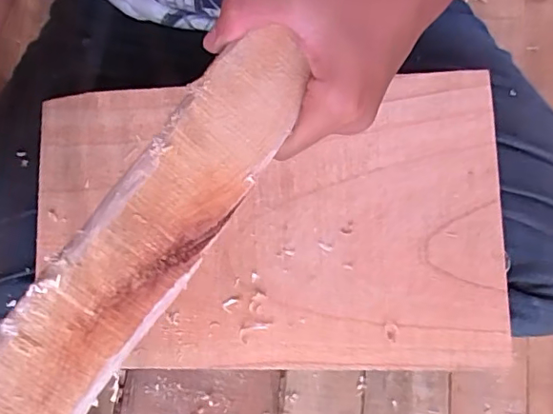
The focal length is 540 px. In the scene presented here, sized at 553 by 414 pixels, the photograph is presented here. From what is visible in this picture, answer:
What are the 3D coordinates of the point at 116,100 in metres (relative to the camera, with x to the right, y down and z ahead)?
(-0.120, -0.080, 0.403)

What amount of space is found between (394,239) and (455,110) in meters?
0.10

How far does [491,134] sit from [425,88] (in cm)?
5.6

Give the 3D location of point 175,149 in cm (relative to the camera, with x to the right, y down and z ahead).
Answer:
(-4.5, -2.5, 24.0)

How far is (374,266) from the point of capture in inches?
14.61

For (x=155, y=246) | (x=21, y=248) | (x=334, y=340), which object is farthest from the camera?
(x=21, y=248)

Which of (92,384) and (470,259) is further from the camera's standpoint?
(470,259)

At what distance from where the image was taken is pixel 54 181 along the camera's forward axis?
39.7cm

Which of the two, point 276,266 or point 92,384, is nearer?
point 92,384

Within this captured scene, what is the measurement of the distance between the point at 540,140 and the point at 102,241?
1.128ft

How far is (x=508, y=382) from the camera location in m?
0.59

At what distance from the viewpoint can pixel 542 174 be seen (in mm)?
396

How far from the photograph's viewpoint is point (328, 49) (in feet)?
0.87

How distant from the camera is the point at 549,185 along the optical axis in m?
0.39

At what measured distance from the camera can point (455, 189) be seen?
37.6 centimetres

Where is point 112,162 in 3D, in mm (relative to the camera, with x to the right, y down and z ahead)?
(-120, -33, 390)

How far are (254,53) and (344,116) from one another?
0.06m

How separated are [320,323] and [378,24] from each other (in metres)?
0.20

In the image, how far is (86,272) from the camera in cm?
20.9

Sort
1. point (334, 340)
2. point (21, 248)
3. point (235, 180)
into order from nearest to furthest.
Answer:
1. point (235, 180)
2. point (334, 340)
3. point (21, 248)

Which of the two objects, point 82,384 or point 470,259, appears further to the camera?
point 470,259

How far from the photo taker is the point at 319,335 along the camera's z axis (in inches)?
14.41

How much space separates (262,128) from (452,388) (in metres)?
0.44
